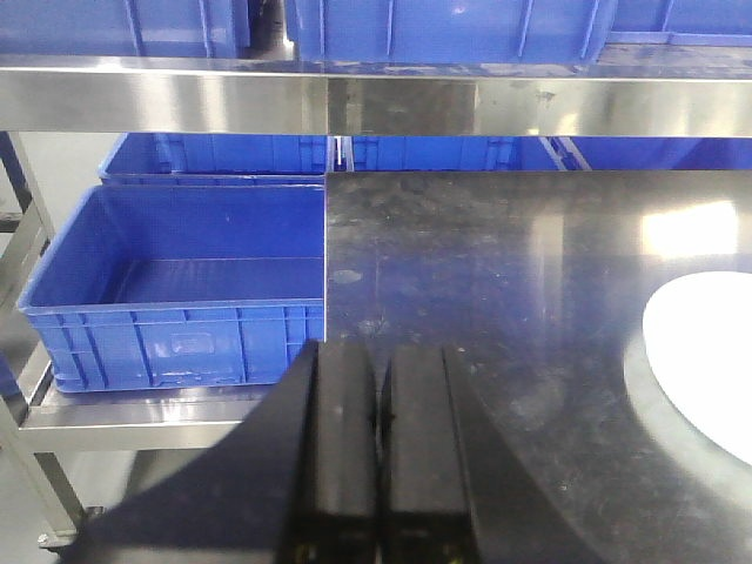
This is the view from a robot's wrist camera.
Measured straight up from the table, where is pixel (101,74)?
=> 4.2 inches
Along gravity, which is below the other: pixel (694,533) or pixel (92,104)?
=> pixel (694,533)
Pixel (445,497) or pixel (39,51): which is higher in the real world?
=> pixel (445,497)
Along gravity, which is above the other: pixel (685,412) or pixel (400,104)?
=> pixel (400,104)
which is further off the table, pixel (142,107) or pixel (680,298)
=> pixel (142,107)
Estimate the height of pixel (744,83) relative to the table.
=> 3.6 inches
